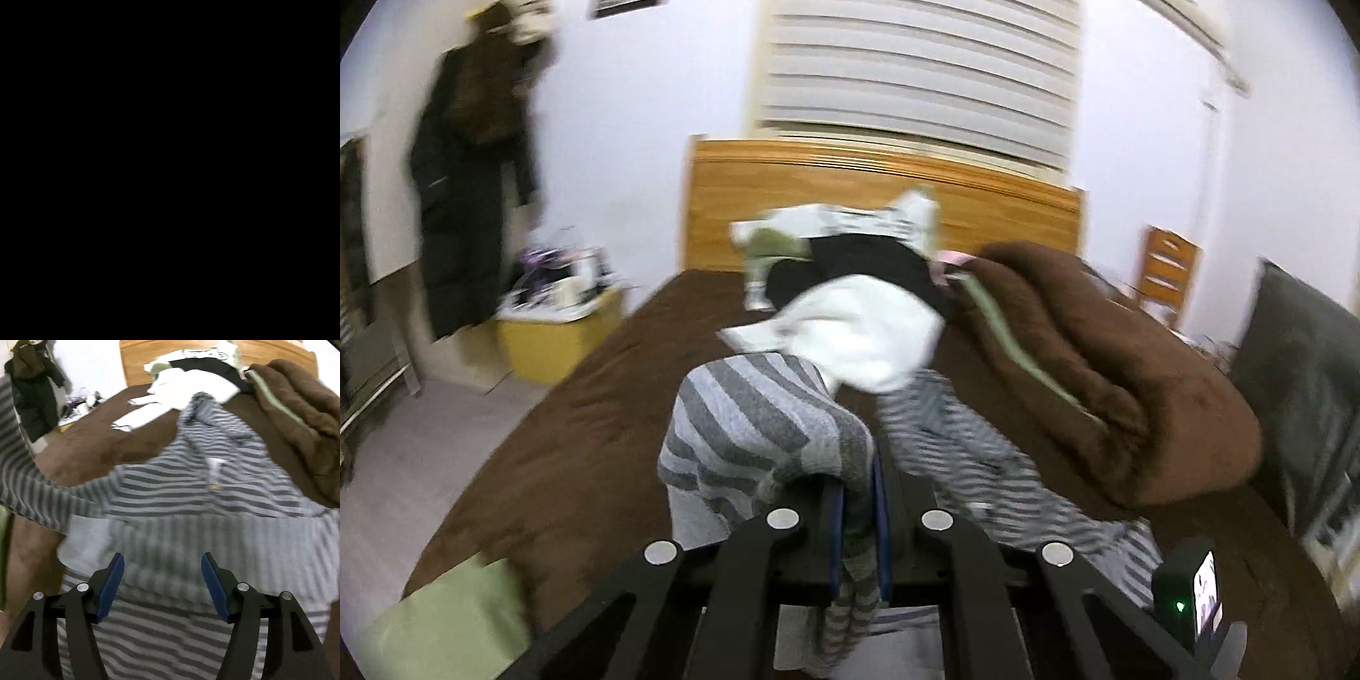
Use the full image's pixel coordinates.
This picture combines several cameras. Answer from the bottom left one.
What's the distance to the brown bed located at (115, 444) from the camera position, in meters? ~0.43 m
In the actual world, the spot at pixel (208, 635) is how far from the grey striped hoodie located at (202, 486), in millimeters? ~225 mm
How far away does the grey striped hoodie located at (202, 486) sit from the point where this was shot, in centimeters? ~27 cm
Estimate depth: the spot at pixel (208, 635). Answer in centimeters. ~14 cm
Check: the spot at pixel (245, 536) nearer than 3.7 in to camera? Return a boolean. false
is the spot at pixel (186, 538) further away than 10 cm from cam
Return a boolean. true
